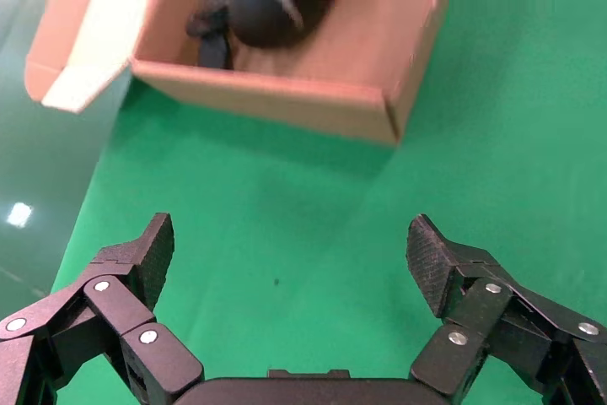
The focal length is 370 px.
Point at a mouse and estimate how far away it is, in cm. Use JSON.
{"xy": [271, 23], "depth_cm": 23.7}
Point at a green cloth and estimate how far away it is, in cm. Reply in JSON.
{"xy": [292, 202], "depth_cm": 23.1}
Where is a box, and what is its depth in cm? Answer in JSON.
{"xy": [110, 40], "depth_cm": 34.0}
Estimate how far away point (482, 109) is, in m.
0.194
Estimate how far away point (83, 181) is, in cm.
32.8
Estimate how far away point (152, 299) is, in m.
0.128
